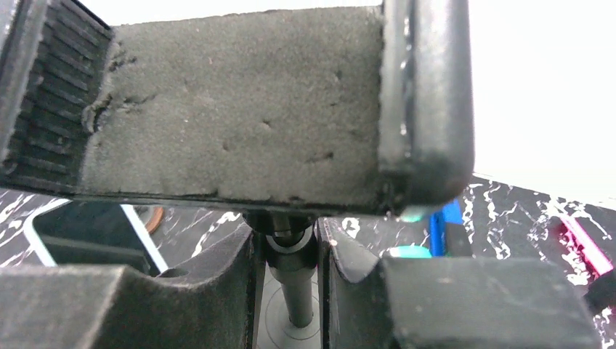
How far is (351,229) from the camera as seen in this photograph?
45.8 cm

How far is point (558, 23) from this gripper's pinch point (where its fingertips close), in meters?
0.436

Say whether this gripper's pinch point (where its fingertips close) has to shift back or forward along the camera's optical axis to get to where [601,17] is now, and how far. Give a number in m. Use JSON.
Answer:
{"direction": "forward", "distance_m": 0.212}

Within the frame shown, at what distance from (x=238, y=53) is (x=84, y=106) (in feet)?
0.127

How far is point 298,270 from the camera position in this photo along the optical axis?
12.0 cm

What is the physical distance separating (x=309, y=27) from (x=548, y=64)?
0.479m

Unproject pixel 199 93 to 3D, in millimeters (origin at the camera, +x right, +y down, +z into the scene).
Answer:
(-24, -18, 68)

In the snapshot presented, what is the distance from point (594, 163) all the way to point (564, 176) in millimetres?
40

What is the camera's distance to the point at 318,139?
0.062m

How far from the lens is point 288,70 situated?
6.5cm

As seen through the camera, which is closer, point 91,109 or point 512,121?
point 91,109

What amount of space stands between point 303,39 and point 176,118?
0.105ft

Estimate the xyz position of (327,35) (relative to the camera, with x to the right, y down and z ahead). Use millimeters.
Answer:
(4, -29, 64)

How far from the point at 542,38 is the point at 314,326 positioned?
17.30 inches

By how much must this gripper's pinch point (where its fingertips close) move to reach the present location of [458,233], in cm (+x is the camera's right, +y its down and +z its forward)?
(19.2, 5.1, 23.5)

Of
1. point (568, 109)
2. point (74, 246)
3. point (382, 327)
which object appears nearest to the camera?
point (382, 327)

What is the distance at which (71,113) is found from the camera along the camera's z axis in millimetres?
70

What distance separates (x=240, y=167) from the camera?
0.210 feet

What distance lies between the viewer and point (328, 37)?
64mm

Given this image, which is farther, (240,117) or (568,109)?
(568,109)

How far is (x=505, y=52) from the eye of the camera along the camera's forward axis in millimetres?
417

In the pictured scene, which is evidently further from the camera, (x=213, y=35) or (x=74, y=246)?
(x=74, y=246)

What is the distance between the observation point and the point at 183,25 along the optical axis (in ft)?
0.238

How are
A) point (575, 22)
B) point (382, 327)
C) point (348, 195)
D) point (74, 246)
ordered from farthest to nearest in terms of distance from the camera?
point (575, 22) > point (74, 246) > point (348, 195) > point (382, 327)

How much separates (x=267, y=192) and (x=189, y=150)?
0.065 ft

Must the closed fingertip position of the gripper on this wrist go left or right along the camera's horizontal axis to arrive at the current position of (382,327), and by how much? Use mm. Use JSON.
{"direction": "right", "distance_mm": 16}

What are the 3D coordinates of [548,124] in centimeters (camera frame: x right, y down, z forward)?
(35.3, -7.8, 45.8)
